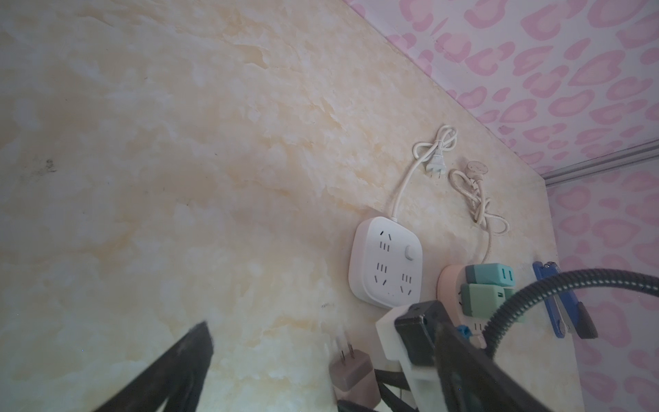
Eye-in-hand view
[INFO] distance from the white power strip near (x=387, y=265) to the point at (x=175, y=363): 24.4 cm.
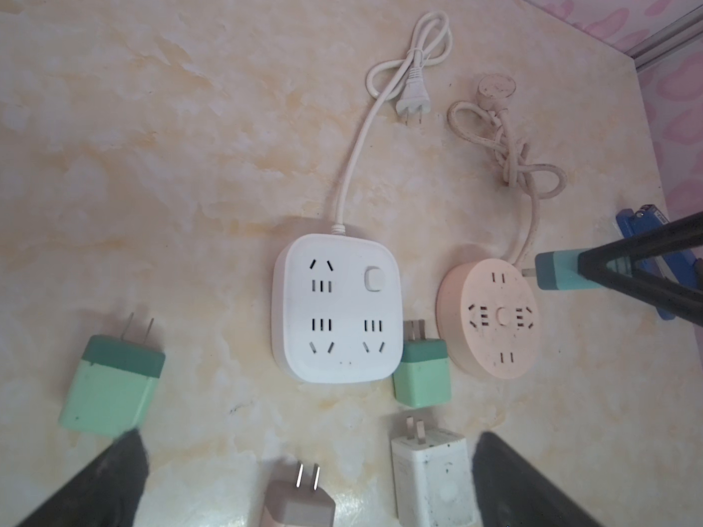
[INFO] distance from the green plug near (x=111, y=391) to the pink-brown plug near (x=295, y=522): 13.1 cm.
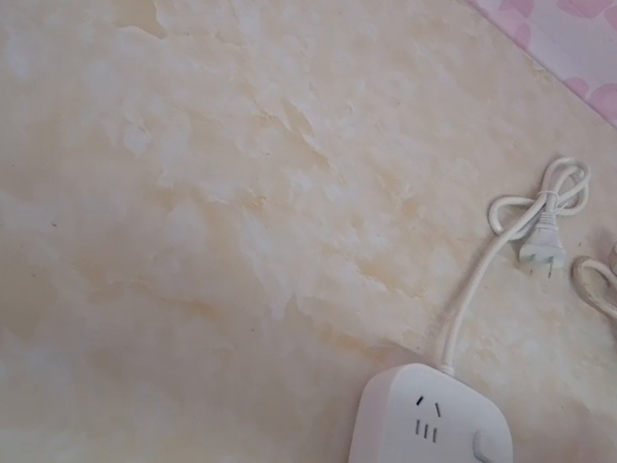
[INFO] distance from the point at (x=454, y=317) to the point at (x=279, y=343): 13.1 cm.
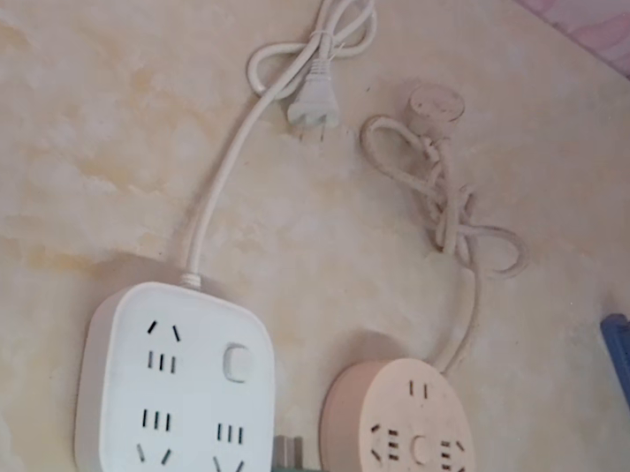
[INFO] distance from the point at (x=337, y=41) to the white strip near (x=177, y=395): 27.4 cm.
